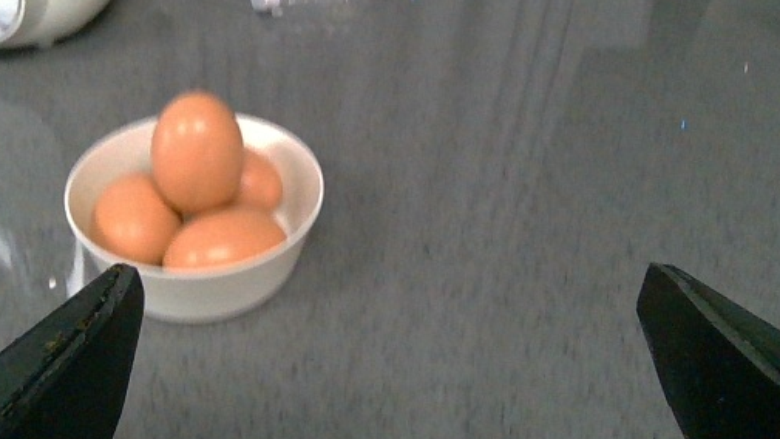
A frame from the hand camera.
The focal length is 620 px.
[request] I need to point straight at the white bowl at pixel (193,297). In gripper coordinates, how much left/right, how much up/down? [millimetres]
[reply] left: 64 mm, then down: 114 mm
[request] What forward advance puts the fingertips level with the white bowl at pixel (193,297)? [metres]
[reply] 0.113 m
